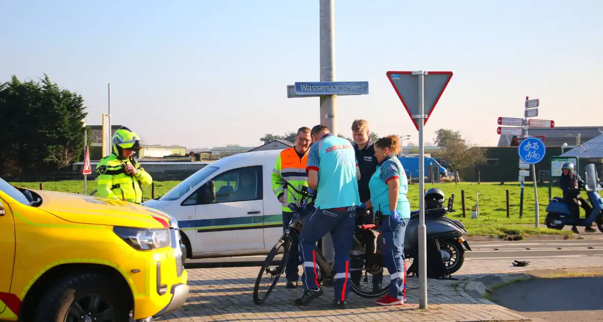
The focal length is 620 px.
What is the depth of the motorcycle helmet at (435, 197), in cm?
884.4
